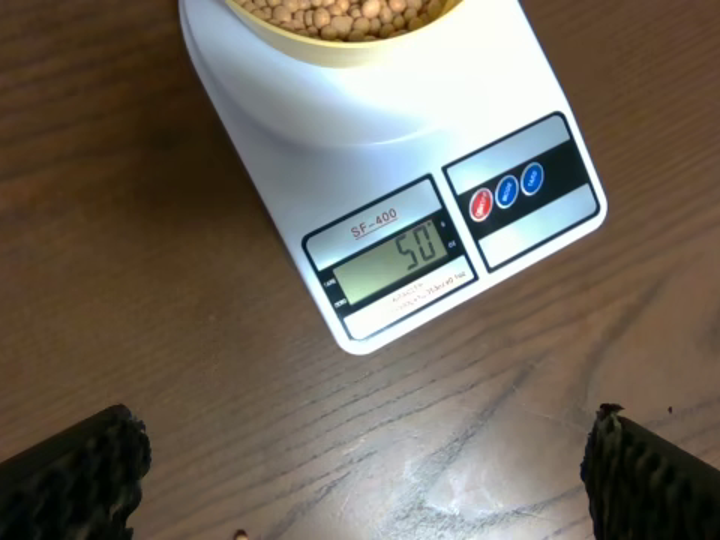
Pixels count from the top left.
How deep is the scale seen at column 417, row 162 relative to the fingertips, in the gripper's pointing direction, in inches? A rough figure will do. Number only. 6
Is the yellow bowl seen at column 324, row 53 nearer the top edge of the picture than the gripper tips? yes
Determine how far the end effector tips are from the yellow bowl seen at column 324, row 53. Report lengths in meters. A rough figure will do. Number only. 0.14
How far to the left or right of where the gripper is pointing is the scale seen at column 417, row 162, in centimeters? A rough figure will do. 2 right
